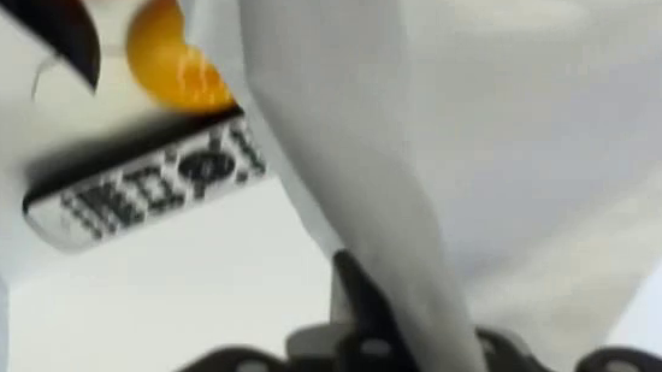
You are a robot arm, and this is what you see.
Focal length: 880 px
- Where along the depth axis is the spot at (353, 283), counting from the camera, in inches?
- 6.0 in or so.
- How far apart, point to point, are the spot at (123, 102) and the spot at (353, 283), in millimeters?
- Roughly 312 mm in a straight line.
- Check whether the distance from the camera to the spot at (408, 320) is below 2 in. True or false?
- False.
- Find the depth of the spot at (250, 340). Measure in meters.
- That's 0.634 m.
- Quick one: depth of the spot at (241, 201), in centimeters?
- The depth is 51.9 cm.
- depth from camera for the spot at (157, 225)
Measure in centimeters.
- Maybe 52.0 cm.
